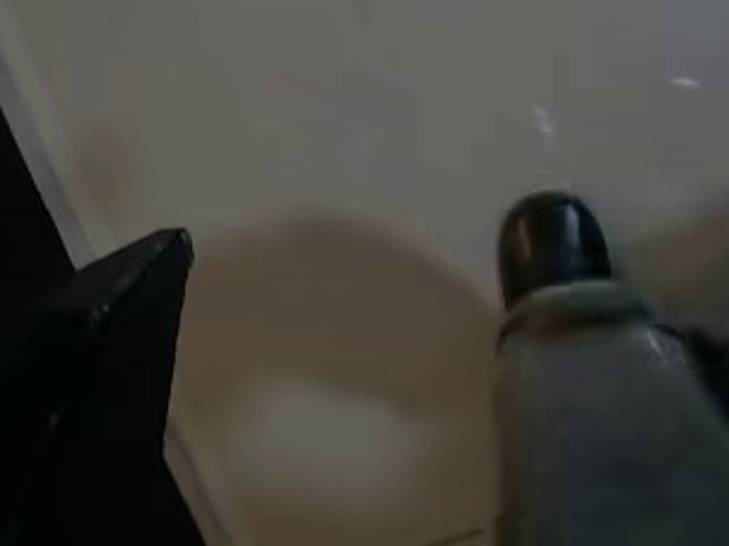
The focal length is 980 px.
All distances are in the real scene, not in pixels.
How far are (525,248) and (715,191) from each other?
13.2 centimetres

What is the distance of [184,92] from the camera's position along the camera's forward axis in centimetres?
63.1

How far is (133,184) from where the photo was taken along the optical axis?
25.68 inches

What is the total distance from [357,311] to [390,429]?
0.09 metres

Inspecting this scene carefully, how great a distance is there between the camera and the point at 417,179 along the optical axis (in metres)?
0.64

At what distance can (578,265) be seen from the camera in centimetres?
60.7

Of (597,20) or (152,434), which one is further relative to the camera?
(597,20)

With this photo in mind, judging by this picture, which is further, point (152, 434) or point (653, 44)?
point (653, 44)

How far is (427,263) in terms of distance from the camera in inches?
25.69

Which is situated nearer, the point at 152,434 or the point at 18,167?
the point at 152,434

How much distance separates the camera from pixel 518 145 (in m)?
0.62

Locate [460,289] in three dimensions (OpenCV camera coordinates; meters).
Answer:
(0.065, 0.010, 0.656)

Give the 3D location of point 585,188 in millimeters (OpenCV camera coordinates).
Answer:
(145, -55, 629)

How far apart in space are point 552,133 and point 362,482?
0.28 m

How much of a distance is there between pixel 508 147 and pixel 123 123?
25.2cm

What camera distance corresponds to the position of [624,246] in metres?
0.64

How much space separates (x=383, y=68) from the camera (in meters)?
0.62

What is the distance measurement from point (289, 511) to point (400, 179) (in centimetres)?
25.0

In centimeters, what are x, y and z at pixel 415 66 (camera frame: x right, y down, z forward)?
(3.2, -13.3, 61.6)

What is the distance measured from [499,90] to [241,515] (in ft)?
1.14

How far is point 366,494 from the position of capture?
0.70 metres
